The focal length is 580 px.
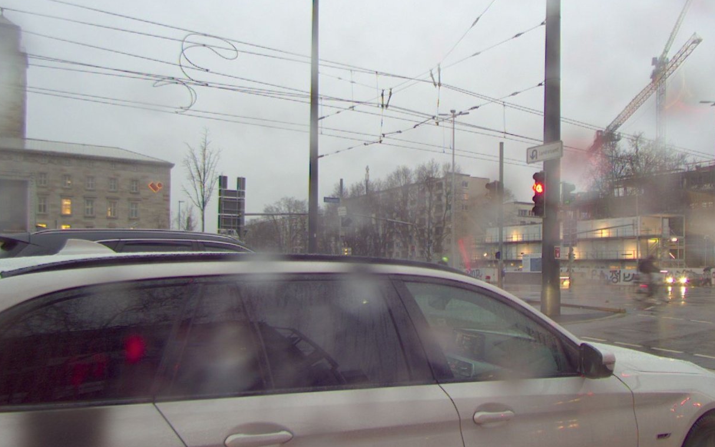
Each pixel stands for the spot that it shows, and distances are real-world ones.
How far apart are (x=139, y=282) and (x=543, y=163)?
13994mm

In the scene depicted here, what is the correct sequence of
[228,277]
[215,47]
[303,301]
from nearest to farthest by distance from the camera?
[215,47], [228,277], [303,301]

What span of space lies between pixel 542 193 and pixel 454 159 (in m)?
2.39

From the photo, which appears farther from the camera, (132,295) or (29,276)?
(132,295)

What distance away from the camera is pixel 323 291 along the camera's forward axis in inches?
88.1

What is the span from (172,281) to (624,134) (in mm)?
14100

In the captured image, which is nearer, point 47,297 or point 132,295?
point 47,297

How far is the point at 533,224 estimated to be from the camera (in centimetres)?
1478

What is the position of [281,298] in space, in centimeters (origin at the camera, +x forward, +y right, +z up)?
(216, -28, -27)

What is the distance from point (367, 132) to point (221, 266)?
847 inches

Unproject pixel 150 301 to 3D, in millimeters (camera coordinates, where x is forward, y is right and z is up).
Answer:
(2059, -730, -264)

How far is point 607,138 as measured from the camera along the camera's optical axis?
561 inches

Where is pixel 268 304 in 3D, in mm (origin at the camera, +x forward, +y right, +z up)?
(2196, -336, -294)

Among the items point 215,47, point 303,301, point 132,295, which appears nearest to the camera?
point 215,47

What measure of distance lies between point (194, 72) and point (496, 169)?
14.8 m

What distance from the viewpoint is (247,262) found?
2.15 meters

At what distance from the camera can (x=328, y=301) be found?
7.78ft

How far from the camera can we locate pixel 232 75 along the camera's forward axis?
79.8 inches

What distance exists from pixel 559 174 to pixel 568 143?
2.43ft

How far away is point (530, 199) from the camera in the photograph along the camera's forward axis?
1501 cm

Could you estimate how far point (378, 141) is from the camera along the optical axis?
2327 centimetres

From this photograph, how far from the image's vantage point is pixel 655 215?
75954mm

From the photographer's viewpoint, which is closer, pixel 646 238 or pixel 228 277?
pixel 228 277
